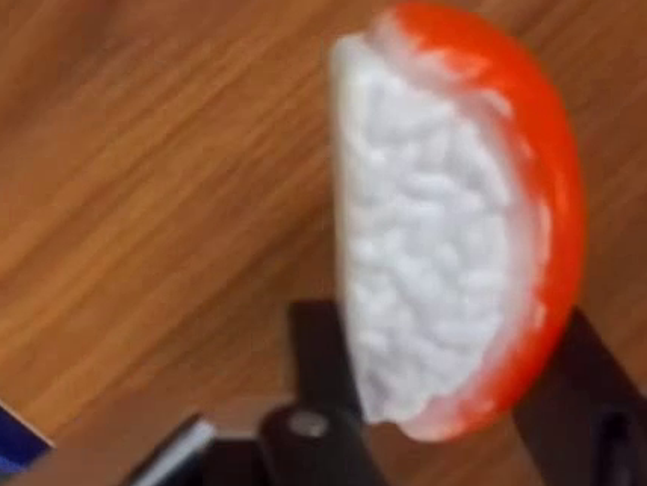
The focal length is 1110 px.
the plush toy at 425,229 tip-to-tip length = 0.056 m.
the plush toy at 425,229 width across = 0.031 m.
